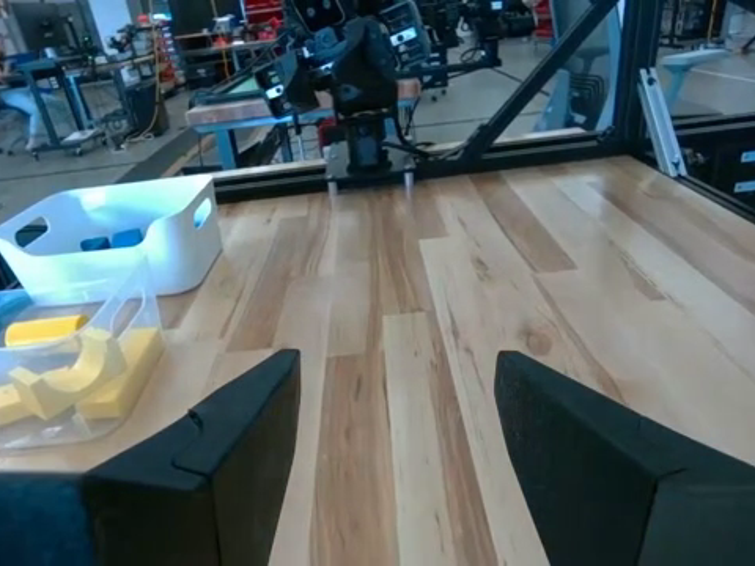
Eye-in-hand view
How would you describe where the yellow block near (110, 403) is, relative to the fingers, on all three gripper axes? Answer in a sentence. The gripper-frame move from the fingertips to the yellow block near (110, 403) is 0.181 metres left, 0.136 metres down and 0.200 metres forward.
how far is the white bin near (191, 246) away from the gripper tips
Reply in plain English. Distance from the fingertips to the white bin near (191, 246): 0.432 metres.
